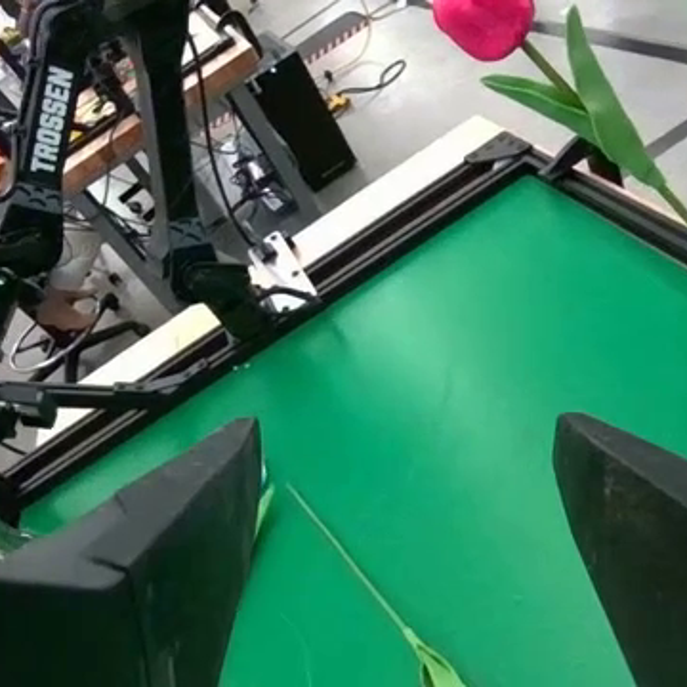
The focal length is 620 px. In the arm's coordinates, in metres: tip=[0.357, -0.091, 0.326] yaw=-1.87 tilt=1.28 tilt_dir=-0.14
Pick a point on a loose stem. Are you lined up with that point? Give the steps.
Loose stem: pixel (350, 562)
Where the gripper would land if it went straight down: below the picture
Error right in the picture ~ -0.168 m
Error up in the picture ~ 0.196 m
Picture right, in the arm's axes = (cos(yaw), sin(yaw)) = (cos(-1.87), sin(-1.87)) = (-0.295, -0.956)
Picture up, in the arm's axes = (-sin(yaw), cos(yaw)) = (0.956, -0.295)
Move = error right * picture right + error up * picture up = -0.168 * (-0.295, -0.956) + 0.196 * (0.956, -0.295) = (0.237, 0.103) m
Goal = tip + move = (0.357, -0.091) + (0.237, 0.103) = (0.594, 0.012) m
Length of the move = sqrt(0.237**2 + 0.103**2) = 0.258 m
Lined up (within 0.02 m)? 0.258 >= 0.02, so no
